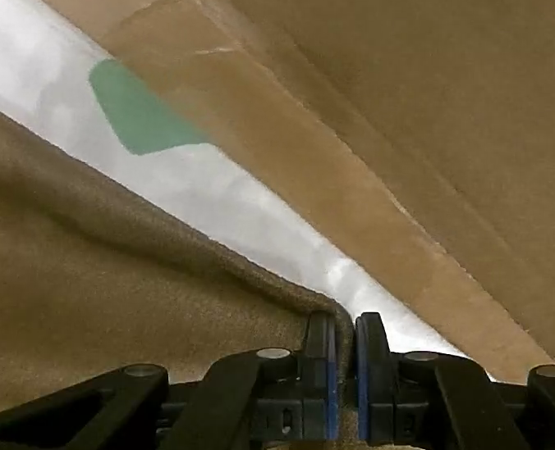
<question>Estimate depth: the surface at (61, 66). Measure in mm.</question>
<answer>207 millimeters</answer>
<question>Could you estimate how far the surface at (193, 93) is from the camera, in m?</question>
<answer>0.224 meters</answer>
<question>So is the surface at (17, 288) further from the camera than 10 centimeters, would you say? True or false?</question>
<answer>true</answer>
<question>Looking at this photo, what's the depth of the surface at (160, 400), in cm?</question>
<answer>8.6 centimeters</answer>
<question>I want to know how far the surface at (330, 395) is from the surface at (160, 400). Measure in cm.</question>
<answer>2.7 centimeters</answer>
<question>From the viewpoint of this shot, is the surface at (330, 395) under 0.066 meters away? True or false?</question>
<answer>false</answer>
